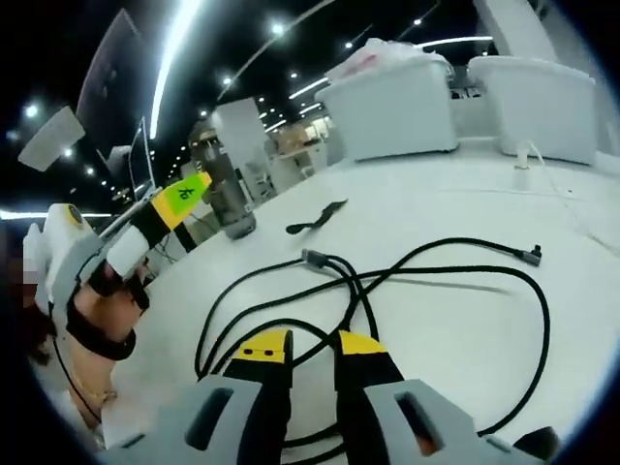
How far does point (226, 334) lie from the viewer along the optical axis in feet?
0.529

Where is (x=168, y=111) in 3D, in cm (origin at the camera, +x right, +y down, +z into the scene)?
(-317.5, -255.5, 284.1)

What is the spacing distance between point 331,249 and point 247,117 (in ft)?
17.019

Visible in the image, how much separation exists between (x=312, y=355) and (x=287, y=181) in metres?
3.771

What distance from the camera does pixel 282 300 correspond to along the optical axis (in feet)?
0.593

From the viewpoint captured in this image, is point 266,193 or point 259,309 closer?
point 259,309

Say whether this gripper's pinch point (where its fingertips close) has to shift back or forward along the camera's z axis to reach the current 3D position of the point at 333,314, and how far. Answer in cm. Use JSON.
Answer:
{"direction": "forward", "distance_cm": 2.4}

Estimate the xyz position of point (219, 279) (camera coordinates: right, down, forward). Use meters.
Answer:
(-0.142, 0.066, 0.262)

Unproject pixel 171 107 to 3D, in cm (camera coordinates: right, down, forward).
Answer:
(-303.8, -260.9, 278.8)

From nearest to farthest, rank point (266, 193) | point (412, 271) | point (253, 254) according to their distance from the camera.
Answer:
point (412, 271), point (253, 254), point (266, 193)

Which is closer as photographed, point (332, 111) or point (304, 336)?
point (304, 336)

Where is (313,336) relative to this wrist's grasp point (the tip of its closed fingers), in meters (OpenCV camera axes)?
(-0.015, 0.021, 0.010)

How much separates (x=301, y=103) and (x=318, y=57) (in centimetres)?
132.2

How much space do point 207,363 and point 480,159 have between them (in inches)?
23.59

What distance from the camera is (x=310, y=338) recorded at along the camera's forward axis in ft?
0.448

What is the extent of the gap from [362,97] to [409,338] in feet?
1.984

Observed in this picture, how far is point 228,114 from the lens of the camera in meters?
3.983

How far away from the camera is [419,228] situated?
0.697 ft

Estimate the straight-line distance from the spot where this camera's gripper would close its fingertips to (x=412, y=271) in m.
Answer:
0.074

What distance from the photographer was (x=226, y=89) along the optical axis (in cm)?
332.7

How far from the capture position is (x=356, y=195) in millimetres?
376

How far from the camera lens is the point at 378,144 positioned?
58.0cm

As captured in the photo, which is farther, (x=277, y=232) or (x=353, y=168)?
(x=353, y=168)

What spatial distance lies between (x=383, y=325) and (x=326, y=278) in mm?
80

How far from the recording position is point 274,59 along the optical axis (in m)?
2.966

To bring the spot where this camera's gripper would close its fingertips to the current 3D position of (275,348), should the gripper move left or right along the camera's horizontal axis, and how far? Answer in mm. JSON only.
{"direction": "left", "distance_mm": 31}

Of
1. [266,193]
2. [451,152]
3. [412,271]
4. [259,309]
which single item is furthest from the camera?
[266,193]
